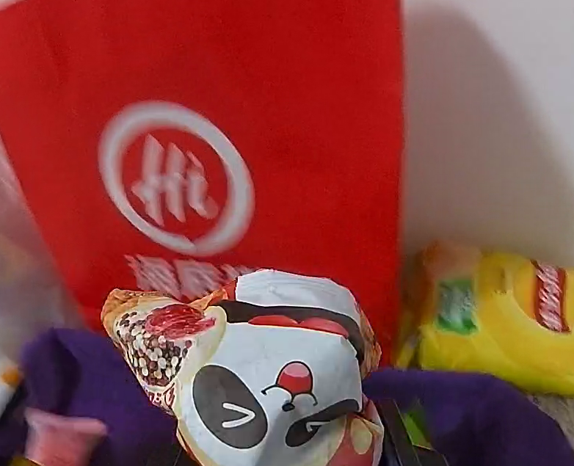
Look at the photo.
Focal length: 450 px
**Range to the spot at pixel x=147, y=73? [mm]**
188 mm

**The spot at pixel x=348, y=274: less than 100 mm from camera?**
no

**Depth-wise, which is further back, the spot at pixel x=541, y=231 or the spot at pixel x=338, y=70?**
the spot at pixel x=541, y=231

